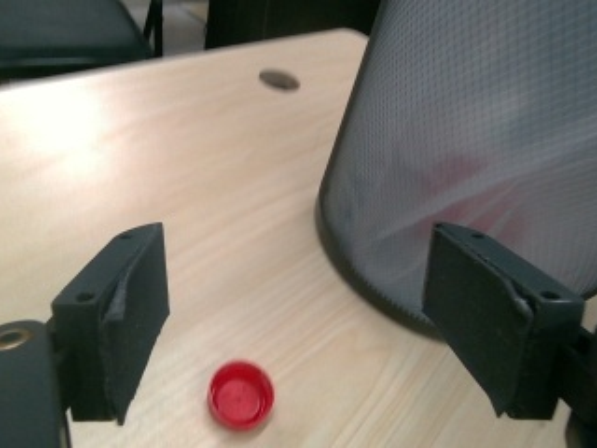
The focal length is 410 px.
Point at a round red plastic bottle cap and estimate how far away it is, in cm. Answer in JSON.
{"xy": [241, 389], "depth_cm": 21.1}
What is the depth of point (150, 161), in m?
0.322
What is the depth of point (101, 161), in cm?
31.0
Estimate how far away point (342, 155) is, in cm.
26.3
